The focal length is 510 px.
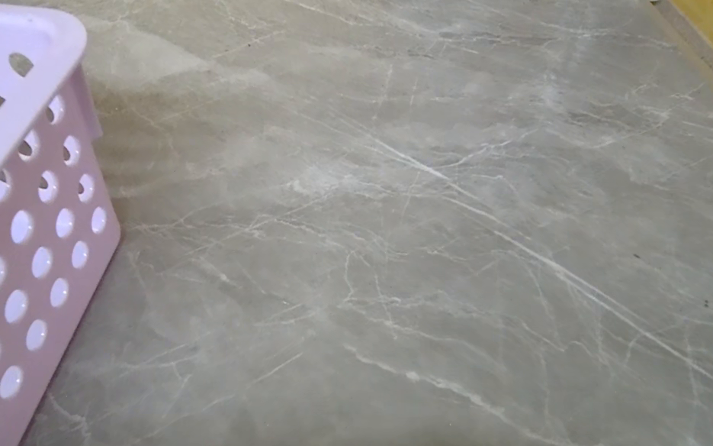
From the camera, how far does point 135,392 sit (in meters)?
0.159

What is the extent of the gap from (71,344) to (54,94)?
8.5 cm

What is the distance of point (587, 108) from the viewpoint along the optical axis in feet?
0.917

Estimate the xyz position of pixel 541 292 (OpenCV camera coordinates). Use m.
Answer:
(0.068, 0.025, 0.204)

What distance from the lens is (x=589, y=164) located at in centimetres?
25.3

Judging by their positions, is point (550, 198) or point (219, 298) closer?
point (219, 298)

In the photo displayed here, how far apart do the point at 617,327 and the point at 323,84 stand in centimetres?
17.0

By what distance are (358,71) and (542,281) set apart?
0.469ft

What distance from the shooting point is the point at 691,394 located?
183mm

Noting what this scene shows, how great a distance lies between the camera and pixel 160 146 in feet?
0.774

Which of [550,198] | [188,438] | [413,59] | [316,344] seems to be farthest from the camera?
[413,59]

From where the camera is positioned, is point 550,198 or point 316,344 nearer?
point 316,344

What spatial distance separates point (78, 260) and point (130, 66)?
0.486 feet

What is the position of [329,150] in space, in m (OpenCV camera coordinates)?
(-0.014, -0.031, 0.244)

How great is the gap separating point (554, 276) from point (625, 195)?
0.193 feet

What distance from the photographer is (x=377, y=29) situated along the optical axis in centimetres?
31.5

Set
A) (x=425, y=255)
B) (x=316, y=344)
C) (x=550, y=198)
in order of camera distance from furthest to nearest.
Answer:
(x=550, y=198)
(x=425, y=255)
(x=316, y=344)

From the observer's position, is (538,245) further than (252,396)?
Yes

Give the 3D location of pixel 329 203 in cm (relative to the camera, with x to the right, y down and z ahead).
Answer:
(-1.2, -0.7, 22.2)

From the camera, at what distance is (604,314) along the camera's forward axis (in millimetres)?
200

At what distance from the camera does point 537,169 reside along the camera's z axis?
247 mm

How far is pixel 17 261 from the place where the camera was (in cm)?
12.6

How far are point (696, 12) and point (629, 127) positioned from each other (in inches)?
7.87
